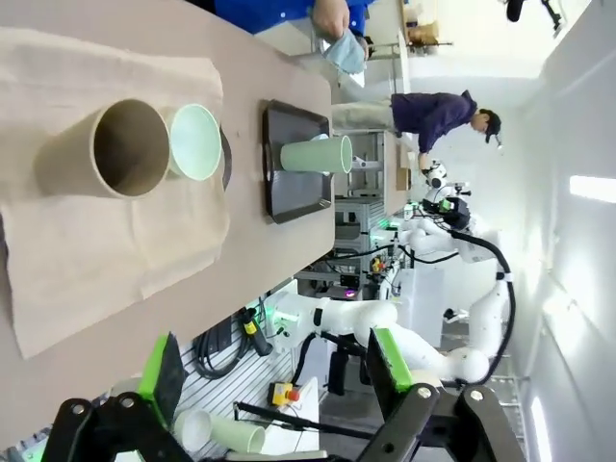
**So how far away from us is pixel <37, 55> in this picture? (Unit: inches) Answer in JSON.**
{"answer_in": 10.5}

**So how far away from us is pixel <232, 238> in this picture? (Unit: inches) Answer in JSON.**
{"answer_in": 26.8}

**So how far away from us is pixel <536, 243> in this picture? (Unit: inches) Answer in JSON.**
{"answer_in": 156.6}

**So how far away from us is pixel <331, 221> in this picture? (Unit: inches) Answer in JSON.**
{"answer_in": 47.4}

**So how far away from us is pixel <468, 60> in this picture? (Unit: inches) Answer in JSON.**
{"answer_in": 146.3}

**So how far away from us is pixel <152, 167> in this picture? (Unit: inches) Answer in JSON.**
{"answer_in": 12.0}

